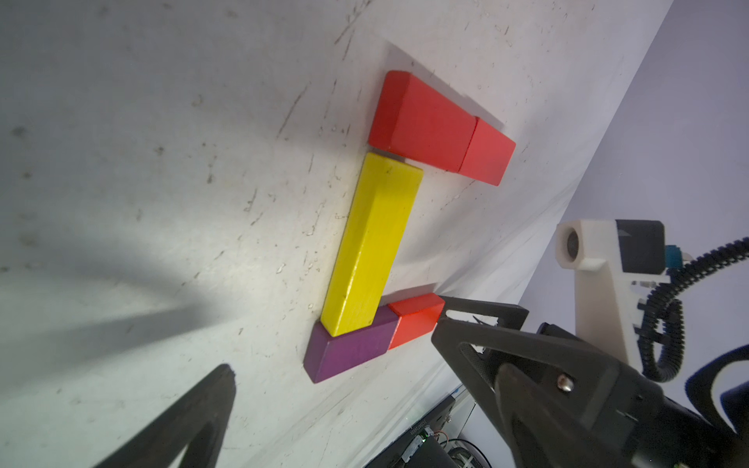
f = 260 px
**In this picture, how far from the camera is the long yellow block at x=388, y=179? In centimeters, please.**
11.6

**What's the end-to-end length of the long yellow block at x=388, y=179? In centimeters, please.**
8.8

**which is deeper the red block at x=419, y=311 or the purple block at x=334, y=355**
red block

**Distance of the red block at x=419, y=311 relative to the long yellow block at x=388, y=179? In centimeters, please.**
11.1

